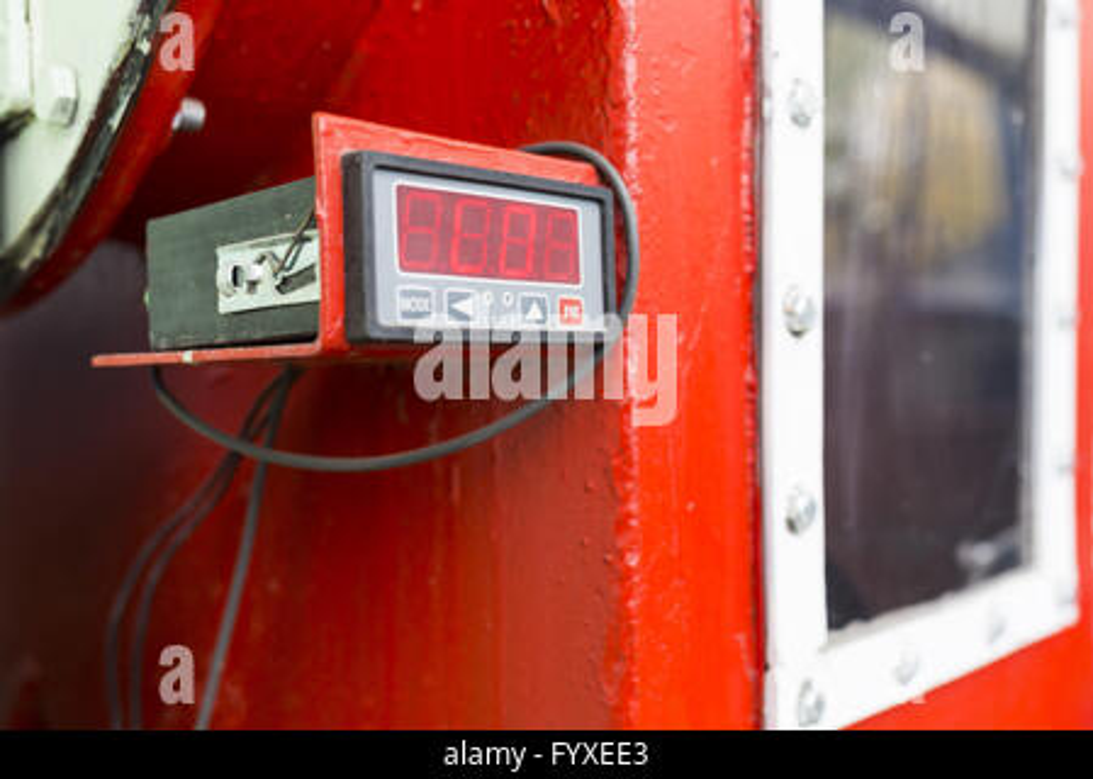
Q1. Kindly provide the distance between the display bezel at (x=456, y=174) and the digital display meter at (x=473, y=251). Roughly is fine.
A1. The distance of the display bezel at (x=456, y=174) from the digital display meter at (x=473, y=251) is about 2 centimeters.

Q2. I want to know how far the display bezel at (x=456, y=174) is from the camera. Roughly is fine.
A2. The range from the camera to the display bezel at (x=456, y=174) is 42 centimeters.

